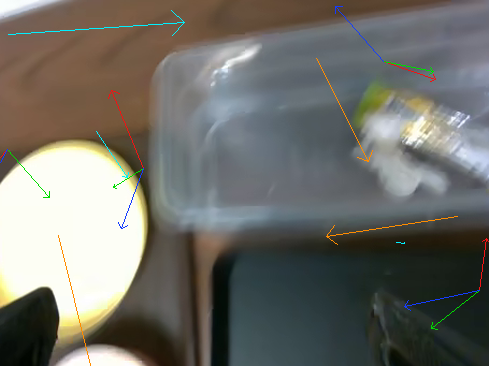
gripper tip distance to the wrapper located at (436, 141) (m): 0.264
